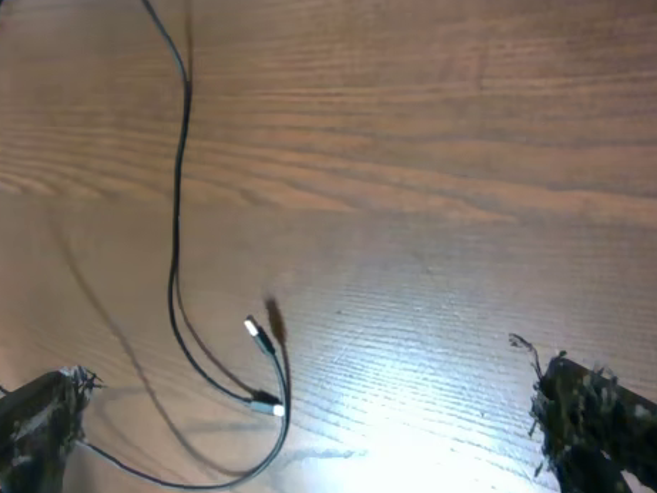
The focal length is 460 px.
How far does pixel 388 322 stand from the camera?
335 millimetres

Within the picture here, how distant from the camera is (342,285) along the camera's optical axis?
1.141 ft

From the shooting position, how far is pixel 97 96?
0.44 metres

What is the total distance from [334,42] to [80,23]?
286 millimetres

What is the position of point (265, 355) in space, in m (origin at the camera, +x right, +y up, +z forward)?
(-0.052, -0.089, 0.377)

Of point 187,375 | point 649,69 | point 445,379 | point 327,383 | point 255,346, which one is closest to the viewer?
point 649,69

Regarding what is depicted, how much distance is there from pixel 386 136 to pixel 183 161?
0.18 metres

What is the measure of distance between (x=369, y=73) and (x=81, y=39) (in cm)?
31.4

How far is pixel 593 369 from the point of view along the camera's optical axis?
28.7 centimetres

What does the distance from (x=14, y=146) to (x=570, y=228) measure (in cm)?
55.4

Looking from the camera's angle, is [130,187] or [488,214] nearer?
[488,214]

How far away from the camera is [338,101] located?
342 mm

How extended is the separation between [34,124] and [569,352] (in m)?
0.54

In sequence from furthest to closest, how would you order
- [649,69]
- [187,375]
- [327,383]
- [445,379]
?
[187,375] > [327,383] > [445,379] > [649,69]

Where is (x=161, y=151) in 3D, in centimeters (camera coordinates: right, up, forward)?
(-15.2, 8.7, 41.1)

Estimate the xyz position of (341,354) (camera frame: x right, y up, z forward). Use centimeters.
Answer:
(0.9, -8.1, 35.1)

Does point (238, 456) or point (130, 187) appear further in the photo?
point (130, 187)

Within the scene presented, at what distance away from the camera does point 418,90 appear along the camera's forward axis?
1.047ft

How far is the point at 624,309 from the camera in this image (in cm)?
27.9

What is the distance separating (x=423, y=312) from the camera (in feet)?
1.07

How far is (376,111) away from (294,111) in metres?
0.07

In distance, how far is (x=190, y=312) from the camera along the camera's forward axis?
0.41 m

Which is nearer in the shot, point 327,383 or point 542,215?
point 542,215
